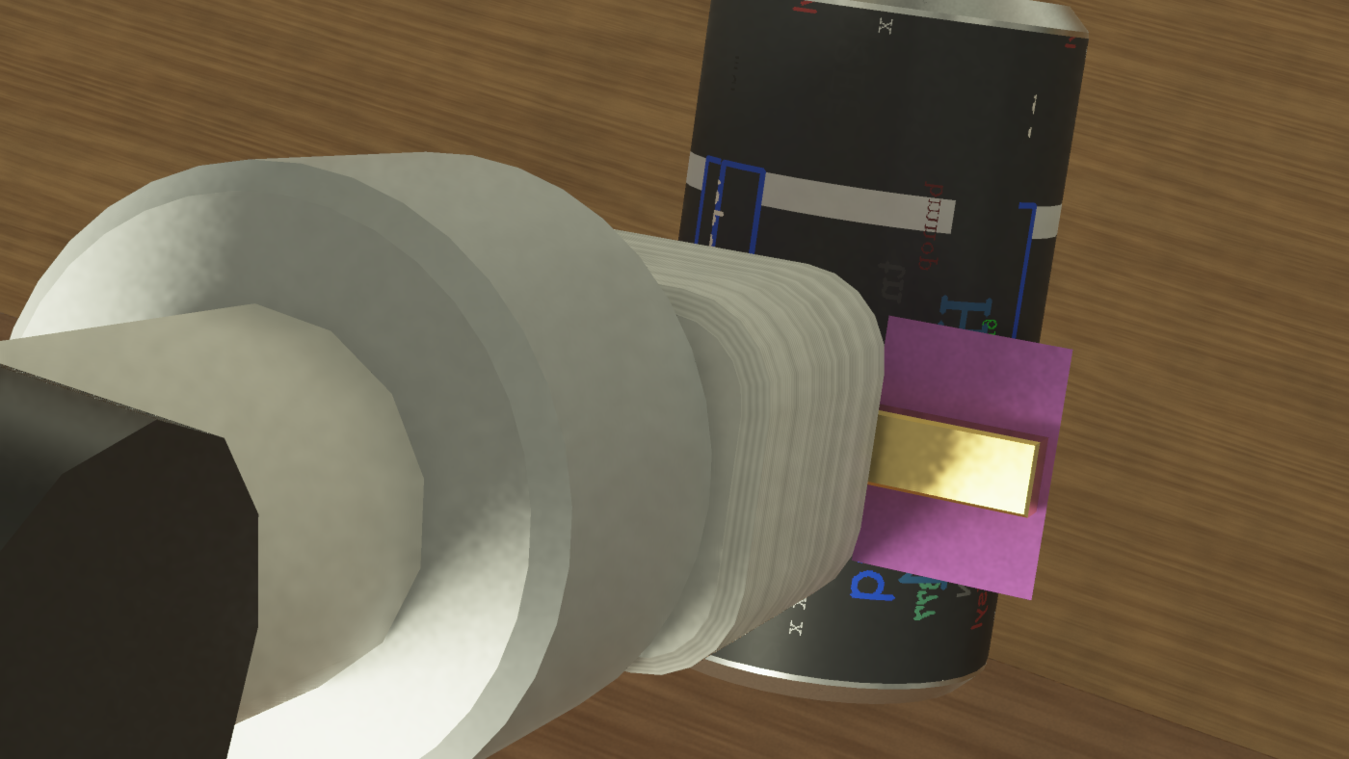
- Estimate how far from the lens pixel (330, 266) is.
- 239 mm
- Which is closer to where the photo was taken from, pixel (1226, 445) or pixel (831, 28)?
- pixel (831, 28)
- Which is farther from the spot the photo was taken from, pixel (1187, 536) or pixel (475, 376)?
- pixel (1187, 536)
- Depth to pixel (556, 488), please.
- 234 mm
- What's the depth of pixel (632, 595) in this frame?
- 257 mm
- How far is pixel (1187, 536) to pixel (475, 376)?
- 1524 mm
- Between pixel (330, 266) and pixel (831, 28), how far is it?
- 174 mm
